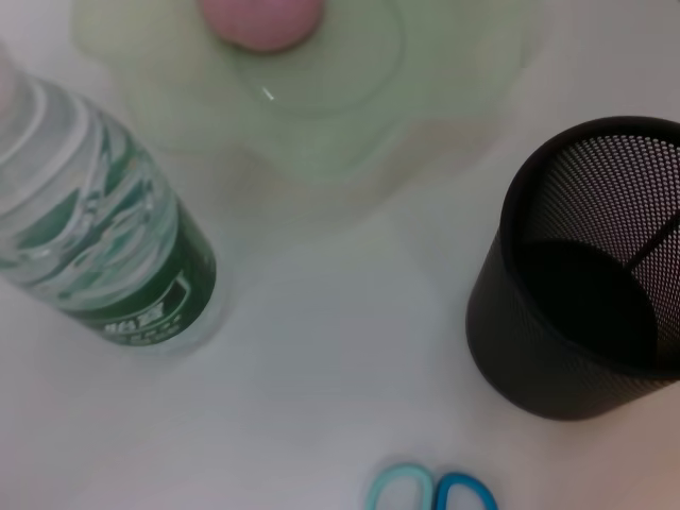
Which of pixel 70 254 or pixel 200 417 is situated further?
pixel 200 417

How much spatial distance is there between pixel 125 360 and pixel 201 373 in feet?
0.116

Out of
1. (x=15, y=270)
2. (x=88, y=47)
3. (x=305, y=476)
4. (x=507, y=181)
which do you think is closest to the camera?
(x=15, y=270)

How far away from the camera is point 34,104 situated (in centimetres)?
16.7

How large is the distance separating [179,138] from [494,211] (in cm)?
16.5

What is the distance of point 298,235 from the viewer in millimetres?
310

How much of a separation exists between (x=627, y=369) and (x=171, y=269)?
0.490 ft

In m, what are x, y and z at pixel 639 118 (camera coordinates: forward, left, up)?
(0.206, -0.093, 0.044)

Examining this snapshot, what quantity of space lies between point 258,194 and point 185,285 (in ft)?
0.297

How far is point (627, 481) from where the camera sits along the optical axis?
0.857 ft

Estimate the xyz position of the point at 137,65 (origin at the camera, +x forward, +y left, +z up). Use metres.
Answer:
(0.353, 0.114, 0.104)

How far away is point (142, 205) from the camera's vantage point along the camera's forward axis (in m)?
0.202

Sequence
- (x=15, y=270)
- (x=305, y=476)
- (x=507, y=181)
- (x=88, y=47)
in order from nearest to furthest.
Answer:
(x=15, y=270) → (x=305, y=476) → (x=507, y=181) → (x=88, y=47)

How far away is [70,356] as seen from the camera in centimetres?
29.4

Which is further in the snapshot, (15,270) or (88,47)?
(88,47)

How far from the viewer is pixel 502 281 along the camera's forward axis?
199mm

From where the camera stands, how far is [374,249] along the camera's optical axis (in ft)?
1.002

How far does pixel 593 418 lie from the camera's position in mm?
268

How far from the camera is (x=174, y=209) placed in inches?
8.80

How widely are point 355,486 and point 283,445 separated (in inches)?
1.36

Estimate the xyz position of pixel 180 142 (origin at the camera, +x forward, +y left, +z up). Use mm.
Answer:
(334, 86, 59)

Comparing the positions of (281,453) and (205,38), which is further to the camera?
(205,38)

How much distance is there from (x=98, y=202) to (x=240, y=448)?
0.134 meters
